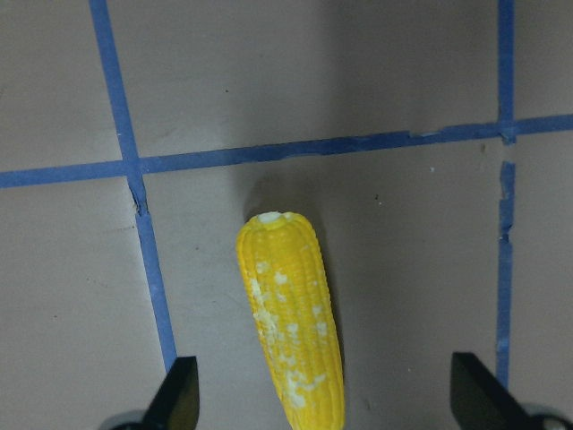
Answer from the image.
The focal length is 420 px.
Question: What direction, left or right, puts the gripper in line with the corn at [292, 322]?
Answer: left

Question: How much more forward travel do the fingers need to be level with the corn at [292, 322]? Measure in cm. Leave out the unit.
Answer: 7.5

